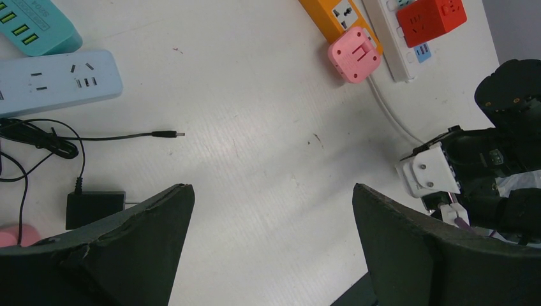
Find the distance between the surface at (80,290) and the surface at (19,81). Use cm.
26.7 centimetres
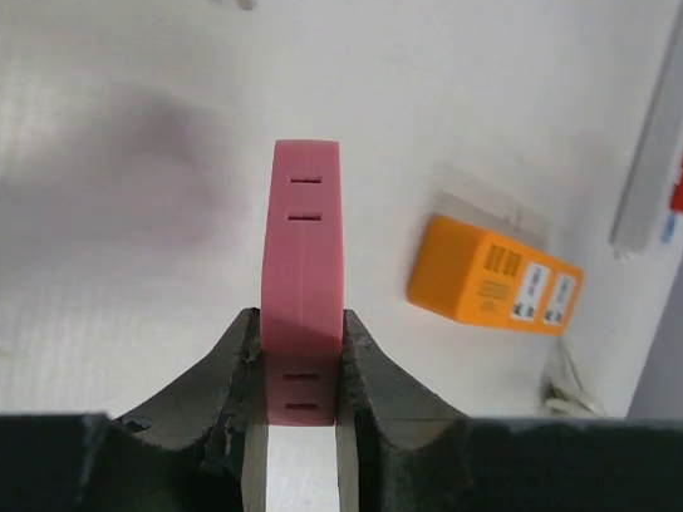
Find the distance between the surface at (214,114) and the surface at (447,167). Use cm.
14.1 centimetres
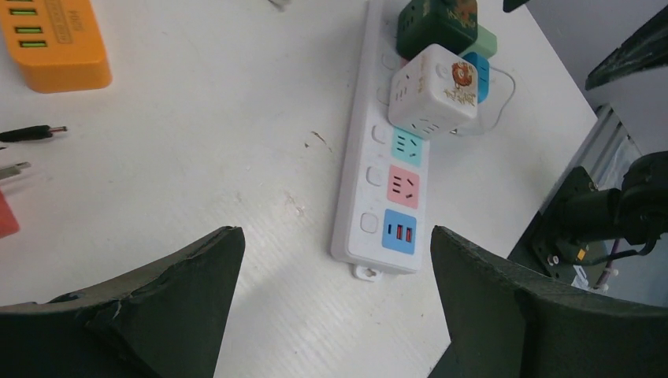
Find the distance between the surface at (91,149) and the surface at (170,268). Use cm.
18.7 centimetres
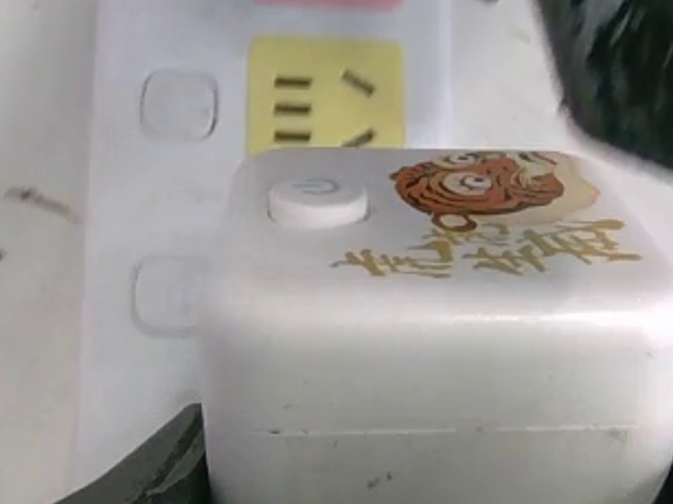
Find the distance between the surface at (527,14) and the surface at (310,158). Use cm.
14.0 centimetres
